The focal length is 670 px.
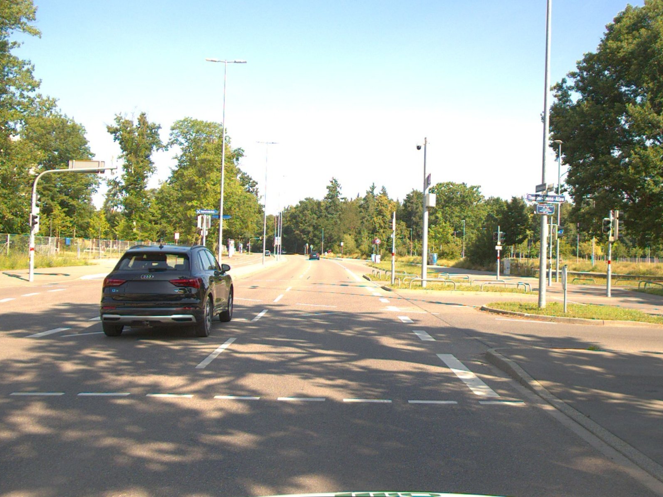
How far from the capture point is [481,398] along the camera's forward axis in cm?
713

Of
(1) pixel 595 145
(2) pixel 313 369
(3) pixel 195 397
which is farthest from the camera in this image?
(1) pixel 595 145

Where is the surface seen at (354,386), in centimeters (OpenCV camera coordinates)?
(27, 150, 762)

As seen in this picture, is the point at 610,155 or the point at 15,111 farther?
the point at 15,111

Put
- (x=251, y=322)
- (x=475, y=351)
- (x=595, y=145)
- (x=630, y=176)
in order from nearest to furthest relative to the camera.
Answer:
(x=475, y=351)
(x=251, y=322)
(x=630, y=176)
(x=595, y=145)

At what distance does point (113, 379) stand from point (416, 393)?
11.5 feet

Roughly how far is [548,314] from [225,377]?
35.5ft

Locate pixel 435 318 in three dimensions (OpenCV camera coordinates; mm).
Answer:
(2435, 1562, 15641)

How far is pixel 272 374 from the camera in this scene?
832cm

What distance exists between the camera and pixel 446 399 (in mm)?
7049

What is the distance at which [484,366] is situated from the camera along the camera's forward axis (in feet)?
30.1

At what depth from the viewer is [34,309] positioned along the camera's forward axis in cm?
1746

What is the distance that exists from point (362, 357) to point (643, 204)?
1749 inches

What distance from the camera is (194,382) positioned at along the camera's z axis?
7653 mm

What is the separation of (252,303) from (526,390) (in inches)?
515

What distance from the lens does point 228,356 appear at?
9.63 m

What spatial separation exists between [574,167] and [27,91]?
4115 centimetres

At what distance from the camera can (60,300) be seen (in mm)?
20614

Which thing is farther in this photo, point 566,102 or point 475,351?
point 566,102

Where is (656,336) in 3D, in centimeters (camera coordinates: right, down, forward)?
(668, 172, 1355)

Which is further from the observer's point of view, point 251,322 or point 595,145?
point 595,145

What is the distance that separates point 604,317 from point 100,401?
12994 millimetres

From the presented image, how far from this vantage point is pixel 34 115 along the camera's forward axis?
52044 millimetres
